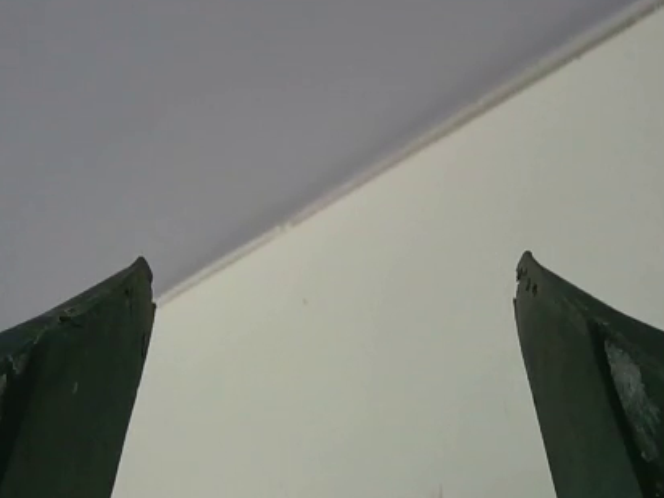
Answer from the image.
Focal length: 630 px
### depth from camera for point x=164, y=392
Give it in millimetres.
Roughly 654 mm.

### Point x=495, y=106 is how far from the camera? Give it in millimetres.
575 mm.

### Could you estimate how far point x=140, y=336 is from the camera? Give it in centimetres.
The depth is 14.4 cm.

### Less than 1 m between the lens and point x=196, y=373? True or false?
true

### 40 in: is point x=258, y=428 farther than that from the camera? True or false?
false

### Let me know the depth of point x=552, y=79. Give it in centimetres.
Roughly 54.8 cm from the viewpoint.

